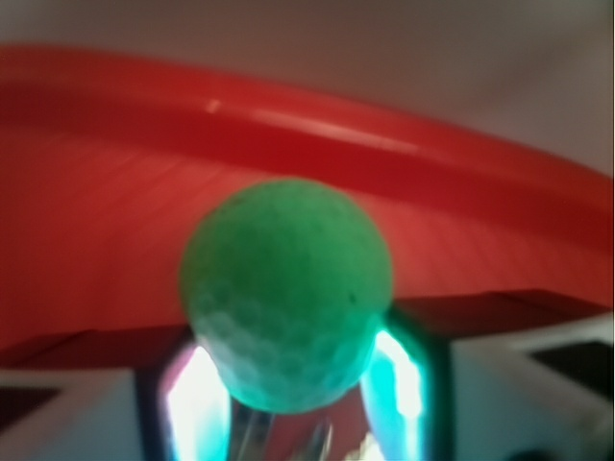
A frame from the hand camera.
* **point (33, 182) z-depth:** 9 cm
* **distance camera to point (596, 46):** 12 cm
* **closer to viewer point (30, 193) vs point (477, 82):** point (30, 193)
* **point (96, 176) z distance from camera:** 9 cm
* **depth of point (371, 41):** 11 cm
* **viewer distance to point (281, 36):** 10 cm
